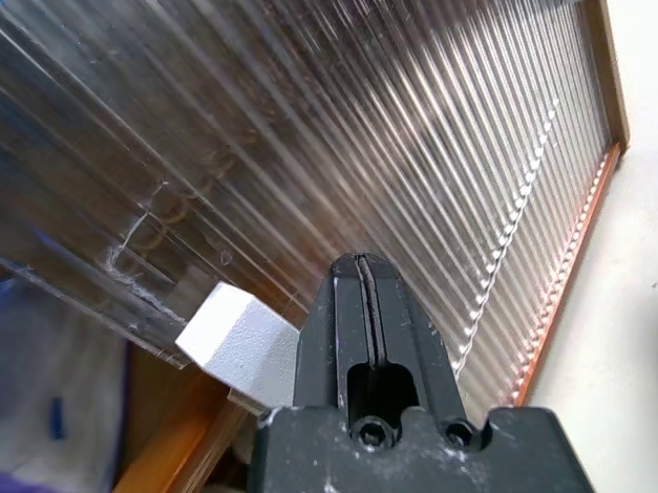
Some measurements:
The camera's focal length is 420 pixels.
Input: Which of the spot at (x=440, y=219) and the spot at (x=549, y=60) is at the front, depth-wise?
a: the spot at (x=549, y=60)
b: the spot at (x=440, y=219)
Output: b: the spot at (x=440, y=219)
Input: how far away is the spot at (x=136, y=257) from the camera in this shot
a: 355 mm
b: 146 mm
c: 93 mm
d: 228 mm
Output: c: 93 mm
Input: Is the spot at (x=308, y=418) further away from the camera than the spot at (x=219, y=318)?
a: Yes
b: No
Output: b: No
